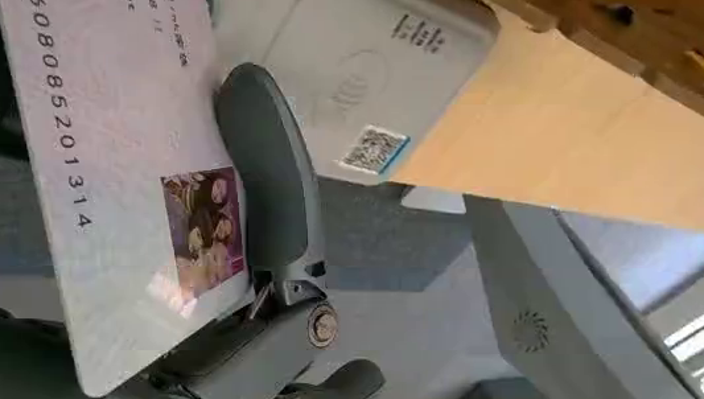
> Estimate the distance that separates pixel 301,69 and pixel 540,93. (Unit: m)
Measured point to point, pixel 301,69 and pixel 540,93 are 0.151 metres apart.
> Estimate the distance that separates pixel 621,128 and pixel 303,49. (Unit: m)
Measured point to point, pixel 621,128 and pixel 303,49 are 0.235 metres apart.
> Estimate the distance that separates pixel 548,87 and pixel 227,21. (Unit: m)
Measured point to point, pixel 548,87 and pixel 227,21 are 0.183 metres apart.
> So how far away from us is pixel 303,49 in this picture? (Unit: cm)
The camera is separated from pixel 303,49 by 19.2 centimetres.
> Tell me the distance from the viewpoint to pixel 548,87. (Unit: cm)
In camera coordinates, pixel 548,87 has a depth of 29.9 centimetres.
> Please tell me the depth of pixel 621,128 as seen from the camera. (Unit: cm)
From the lens, pixel 621,128 is about 35.3 centimetres away.
